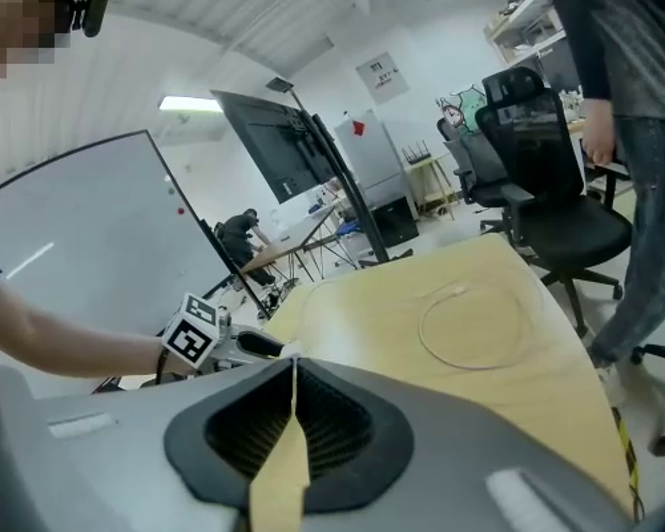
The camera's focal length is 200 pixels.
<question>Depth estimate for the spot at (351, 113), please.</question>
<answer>around 2.38 meters</answer>
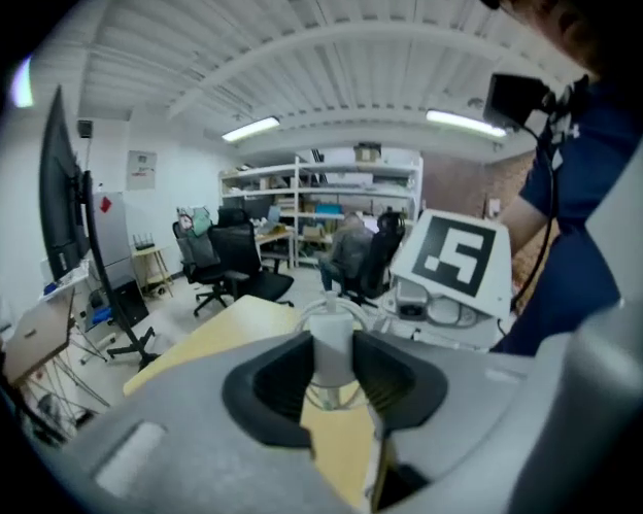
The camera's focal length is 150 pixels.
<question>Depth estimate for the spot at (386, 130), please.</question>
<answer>around 2.11 meters</answer>
